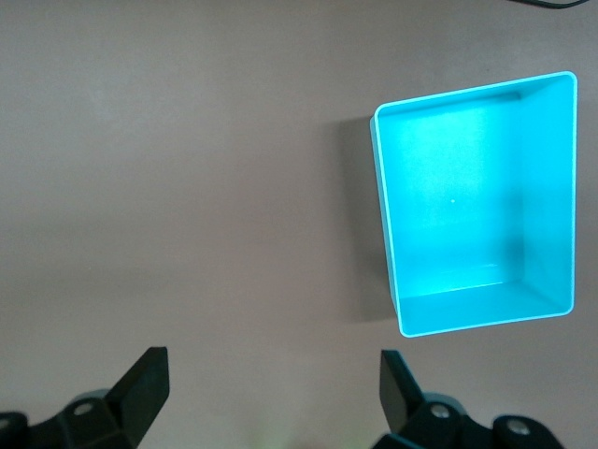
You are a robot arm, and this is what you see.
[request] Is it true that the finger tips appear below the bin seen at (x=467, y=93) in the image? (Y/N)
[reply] Y.
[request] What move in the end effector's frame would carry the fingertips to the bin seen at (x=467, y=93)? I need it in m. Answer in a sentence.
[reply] The hand-frame displacement from the fingertips to the bin seen at (x=467, y=93) is 0.217 m right, 0.189 m up and 0.296 m forward.
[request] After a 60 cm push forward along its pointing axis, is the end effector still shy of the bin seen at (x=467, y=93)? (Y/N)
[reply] N
